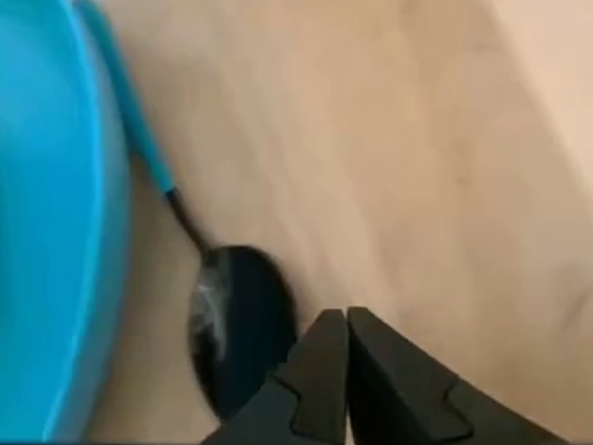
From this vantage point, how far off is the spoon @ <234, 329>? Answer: roughly 13.0 cm
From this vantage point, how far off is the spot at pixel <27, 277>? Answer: roughly 17.8 cm
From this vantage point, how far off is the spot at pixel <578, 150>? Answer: roughly 12.0 cm
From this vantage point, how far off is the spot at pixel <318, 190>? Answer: roughly 14.6 cm
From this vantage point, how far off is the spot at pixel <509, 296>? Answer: roughly 11.9 cm
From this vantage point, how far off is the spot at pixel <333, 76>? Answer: roughly 15.2 cm
